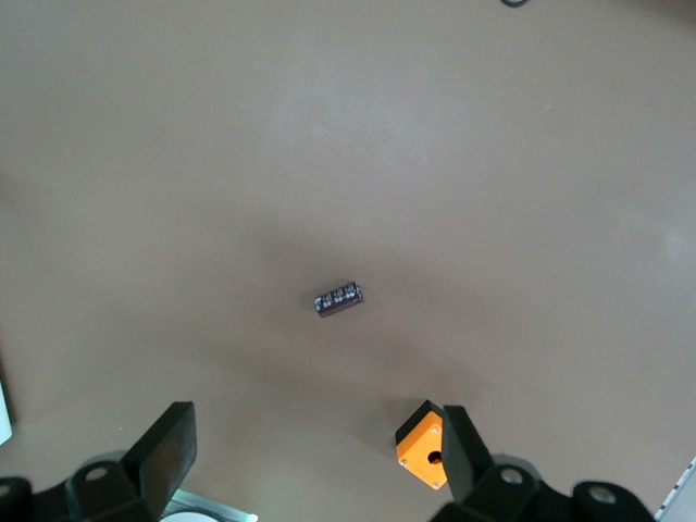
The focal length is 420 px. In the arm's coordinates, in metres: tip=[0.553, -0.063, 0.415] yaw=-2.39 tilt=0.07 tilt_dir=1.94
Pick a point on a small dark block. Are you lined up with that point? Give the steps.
Small dark block: pixel (337, 298)
Spot straight below the gripper: (348, 250)
Error right in the picture ≈ -0.013 m
Error up in the picture ≈ -0.061 m
Picture right, in the arm's axes = (cos(yaw), sin(yaw)) = (cos(-2.39), sin(-2.39)) = (-0.731, -0.683)
Picture up, in the arm's axes = (-sin(yaw), cos(yaw)) = (0.683, -0.731)
Move = error right × picture right + error up × picture up = -0.013 × (-0.731, -0.683) + (-0.061) × (0.683, -0.731) = (-0.032, 0.053) m
New position = tip + move = (0.553, -0.063) + (-0.032, 0.053) = (0.521, -0.010) m
Length of the move = √((-0.032)² + 0.053²) = 0.062 m
Lined up (within 0.02 m)? 0.062 ≥ 0.02, so no
